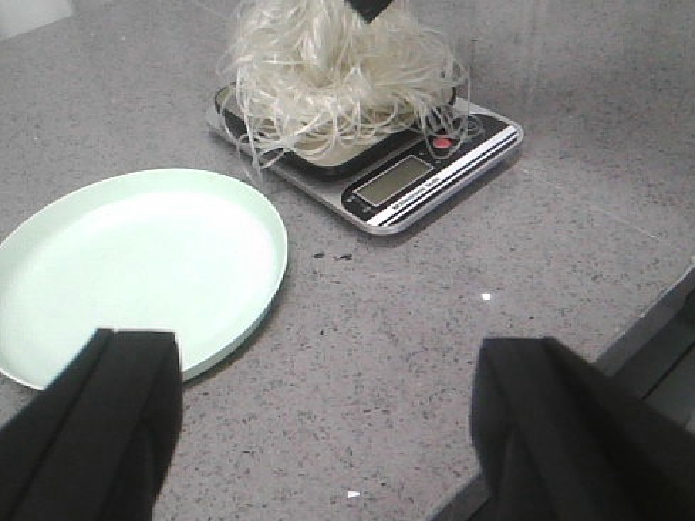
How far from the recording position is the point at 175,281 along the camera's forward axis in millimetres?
422

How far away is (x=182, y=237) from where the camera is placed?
449mm

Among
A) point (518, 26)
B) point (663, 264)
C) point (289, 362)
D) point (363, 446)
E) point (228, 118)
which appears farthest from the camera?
point (518, 26)

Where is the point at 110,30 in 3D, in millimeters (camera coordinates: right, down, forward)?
(-244, -236, 701)

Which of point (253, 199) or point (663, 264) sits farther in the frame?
point (253, 199)

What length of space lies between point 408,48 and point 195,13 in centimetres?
35.0

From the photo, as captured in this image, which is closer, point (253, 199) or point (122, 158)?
point (253, 199)

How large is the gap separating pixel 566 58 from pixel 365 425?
386 mm

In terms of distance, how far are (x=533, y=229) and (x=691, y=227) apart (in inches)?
3.62

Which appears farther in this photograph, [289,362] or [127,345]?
[289,362]

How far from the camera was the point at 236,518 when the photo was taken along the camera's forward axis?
1.045ft

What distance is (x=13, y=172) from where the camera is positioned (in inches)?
20.79

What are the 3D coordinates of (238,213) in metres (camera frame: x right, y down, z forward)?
(-0.072, -0.031, 0.454)

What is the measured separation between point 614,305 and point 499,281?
62 mm

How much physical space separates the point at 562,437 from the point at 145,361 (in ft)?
0.188

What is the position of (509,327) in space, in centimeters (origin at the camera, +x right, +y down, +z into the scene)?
(8.8, 3.6, 38.3)

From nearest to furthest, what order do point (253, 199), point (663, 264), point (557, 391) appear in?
1. point (557, 391)
2. point (663, 264)
3. point (253, 199)

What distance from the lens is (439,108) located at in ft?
1.599

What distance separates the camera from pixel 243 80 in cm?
46.7

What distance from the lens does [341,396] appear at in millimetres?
359

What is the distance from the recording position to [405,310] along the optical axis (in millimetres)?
397

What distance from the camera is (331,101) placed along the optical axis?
44.8 centimetres

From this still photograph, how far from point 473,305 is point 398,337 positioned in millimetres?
48
